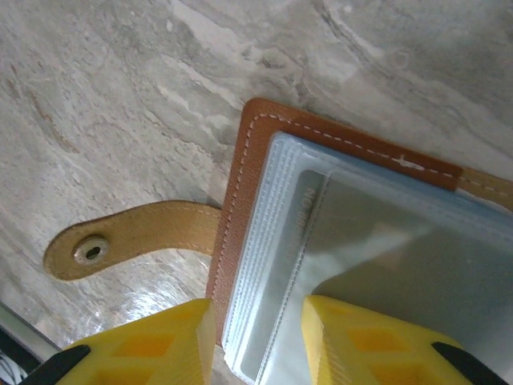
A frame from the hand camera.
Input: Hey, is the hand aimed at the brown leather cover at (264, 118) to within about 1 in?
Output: No.
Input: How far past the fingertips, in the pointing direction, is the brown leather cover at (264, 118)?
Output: Roughly 0.8 in.
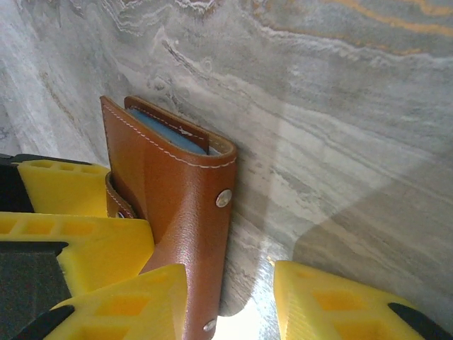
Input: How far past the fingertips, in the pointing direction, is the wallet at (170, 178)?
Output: Roughly 0.5 in.
